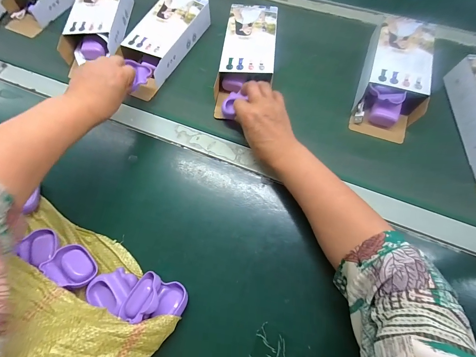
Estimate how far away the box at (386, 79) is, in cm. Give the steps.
Opposite edges: (412, 19), (381, 138)
Real size: about 22.6 cm
Size in the image = sqrt((412 - 381)^2 + (138 - 19)^2) = 123 px
Focal length: about 240 px
Distance from the camera = focal length * real size / size in the image = 240 * 22.6 / 123 = 44.1 cm
